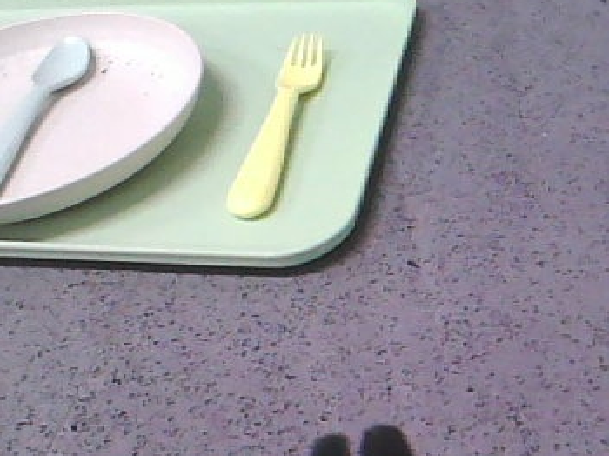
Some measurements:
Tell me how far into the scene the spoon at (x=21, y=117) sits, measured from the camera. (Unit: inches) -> 19.4 in.
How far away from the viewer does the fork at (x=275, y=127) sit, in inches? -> 17.7 in.
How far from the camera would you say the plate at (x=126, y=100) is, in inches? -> 20.0 in.
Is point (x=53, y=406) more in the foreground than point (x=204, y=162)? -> Yes.
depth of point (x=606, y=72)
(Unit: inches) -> 18.1 in.
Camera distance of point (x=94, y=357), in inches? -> 14.0 in.
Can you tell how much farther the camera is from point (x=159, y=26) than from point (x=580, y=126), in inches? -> 3.9 in.
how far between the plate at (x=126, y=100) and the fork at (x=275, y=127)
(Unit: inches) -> 4.3 in.
